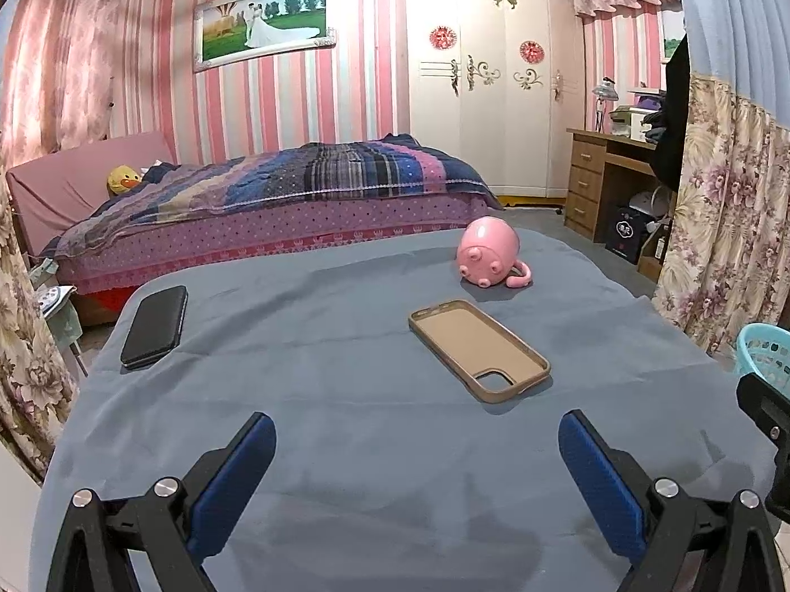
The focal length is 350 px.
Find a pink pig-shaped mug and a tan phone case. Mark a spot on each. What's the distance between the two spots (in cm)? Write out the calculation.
Pink pig-shaped mug: at (488, 249), depth ~ 40.4 cm
Tan phone case: at (472, 342), depth ~ 33.1 cm
Gap across the image ~ 11.1 cm
Depth gap = 40.4 - 33.1 = 7.3 cm
Straight-line distance = sqrt(gap across the image**2 + depth gap**2) = sqrt(11.1**2 + 7.3**2) = 13.3 cm
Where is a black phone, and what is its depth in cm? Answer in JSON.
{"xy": [155, 332], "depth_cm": 32.7}
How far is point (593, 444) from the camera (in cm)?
8.6
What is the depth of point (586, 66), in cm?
218.0
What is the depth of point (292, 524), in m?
0.178
